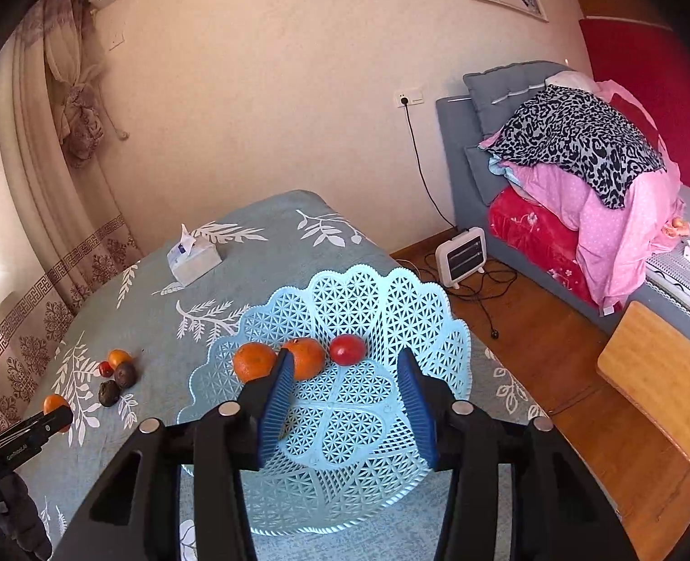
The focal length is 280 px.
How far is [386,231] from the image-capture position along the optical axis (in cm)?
159.9

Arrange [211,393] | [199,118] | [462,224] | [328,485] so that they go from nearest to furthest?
[328,485]
[211,393]
[199,118]
[462,224]

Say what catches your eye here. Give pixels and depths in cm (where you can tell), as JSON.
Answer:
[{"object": "red tomato", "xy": [347, 348], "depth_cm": 22.1}, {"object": "pale blue lattice basket", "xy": [359, 410], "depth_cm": 18.9}, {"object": "small white heater", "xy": [461, 256], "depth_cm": 132.1}, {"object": "wooden stool", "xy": [659, 378]}]

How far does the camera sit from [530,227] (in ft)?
3.595

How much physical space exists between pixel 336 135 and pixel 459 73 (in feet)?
3.052

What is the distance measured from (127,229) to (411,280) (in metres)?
1.402

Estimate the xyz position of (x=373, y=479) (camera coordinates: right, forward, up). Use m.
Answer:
(0.017, 0.133, -0.117)

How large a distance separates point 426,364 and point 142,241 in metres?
1.467

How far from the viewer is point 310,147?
1.238m

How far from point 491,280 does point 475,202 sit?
0.488m

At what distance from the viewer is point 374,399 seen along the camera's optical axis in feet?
0.635

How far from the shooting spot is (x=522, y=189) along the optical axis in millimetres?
1126

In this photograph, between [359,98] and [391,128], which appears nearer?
[359,98]

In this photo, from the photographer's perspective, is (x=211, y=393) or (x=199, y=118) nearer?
(x=211, y=393)

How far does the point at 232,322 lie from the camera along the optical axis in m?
0.337

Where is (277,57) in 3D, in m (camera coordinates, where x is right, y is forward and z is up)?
(-0.312, 0.969, 1.046)

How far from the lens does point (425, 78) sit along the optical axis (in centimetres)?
122.3

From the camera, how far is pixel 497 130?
122.1 cm
